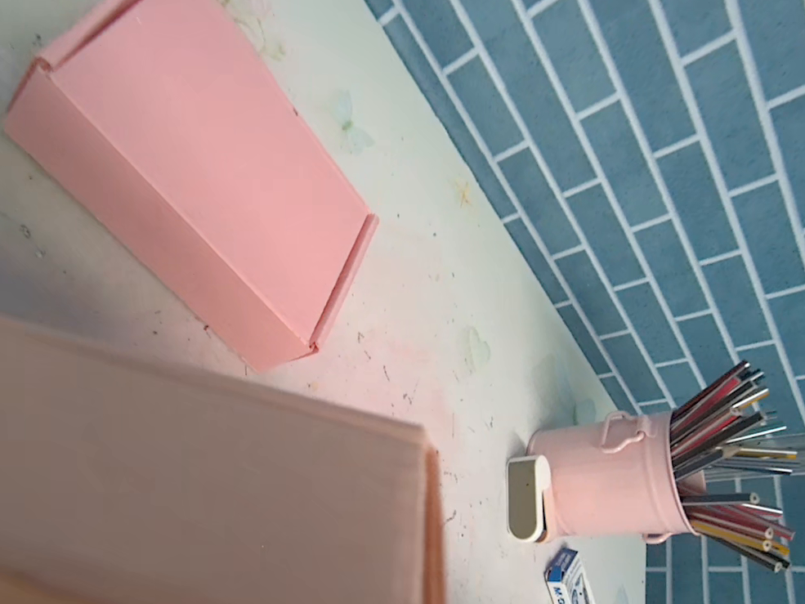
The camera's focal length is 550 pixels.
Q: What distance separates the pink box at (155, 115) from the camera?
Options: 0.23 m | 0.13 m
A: 0.23 m
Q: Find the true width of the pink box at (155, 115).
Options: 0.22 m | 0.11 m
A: 0.11 m
